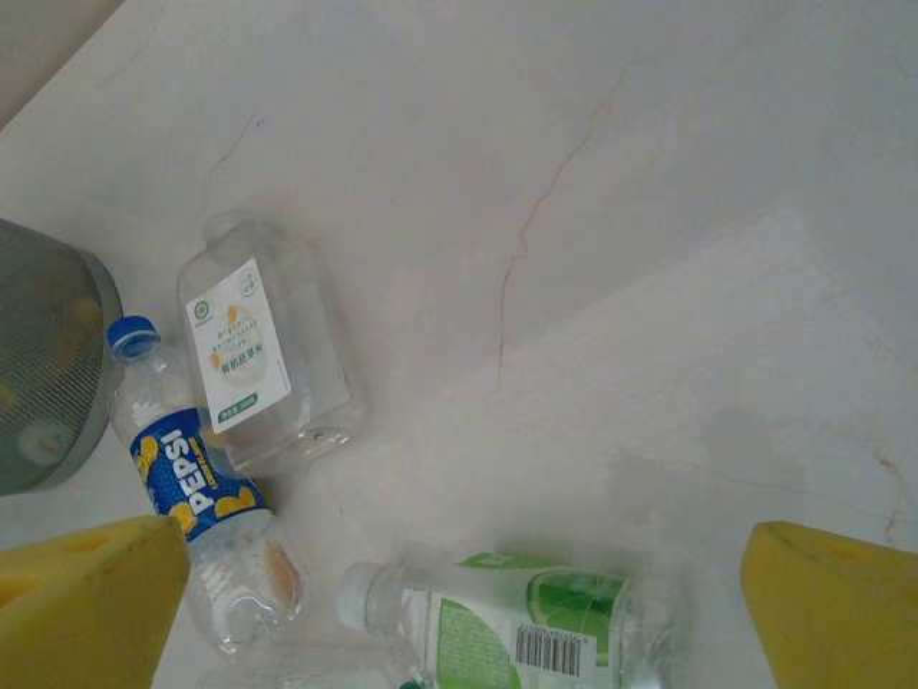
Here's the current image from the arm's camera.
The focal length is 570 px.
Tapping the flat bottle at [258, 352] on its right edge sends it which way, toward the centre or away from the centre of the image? away from the centre
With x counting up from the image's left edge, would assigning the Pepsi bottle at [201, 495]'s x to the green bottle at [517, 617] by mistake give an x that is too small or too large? too small
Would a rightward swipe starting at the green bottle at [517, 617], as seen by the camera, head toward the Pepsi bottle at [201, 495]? no
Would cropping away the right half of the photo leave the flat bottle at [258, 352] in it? yes
